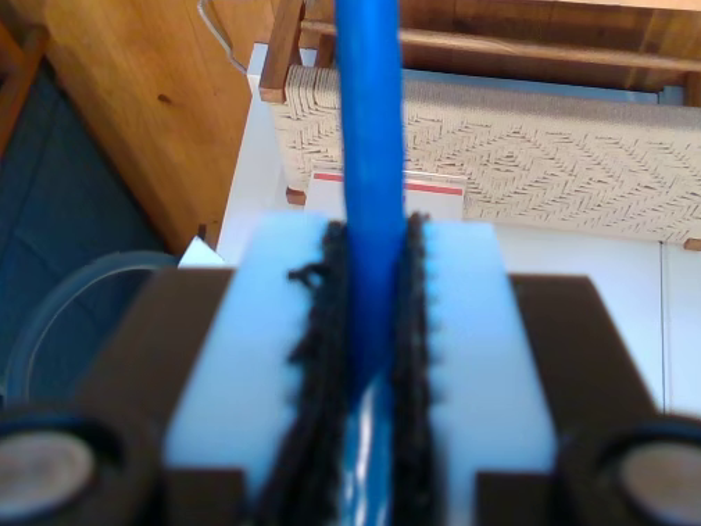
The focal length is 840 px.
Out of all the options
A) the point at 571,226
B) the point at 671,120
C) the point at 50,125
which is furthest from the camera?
the point at 50,125

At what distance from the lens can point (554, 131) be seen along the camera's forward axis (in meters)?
1.407

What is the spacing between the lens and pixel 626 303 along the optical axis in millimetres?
1634

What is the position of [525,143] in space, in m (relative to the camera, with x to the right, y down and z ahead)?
(0.305, -0.208, 1.455)

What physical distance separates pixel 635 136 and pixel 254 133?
852mm

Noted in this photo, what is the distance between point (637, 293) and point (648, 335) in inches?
3.46

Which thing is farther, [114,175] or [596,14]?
[114,175]

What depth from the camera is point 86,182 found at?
2391mm

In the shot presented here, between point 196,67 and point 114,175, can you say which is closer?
point 196,67

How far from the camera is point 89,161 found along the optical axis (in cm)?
239.2

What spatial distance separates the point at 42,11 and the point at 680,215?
4.709 ft

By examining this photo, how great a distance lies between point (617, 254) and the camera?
168.3cm

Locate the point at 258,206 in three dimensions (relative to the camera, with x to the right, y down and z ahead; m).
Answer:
(-0.193, -0.121, 1.797)

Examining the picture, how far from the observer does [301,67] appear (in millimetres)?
1442

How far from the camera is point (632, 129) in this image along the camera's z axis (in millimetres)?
1355

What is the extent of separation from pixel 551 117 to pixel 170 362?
4.490 feet

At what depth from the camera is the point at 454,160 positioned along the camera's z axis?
1550mm

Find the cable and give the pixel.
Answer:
(365, 115)
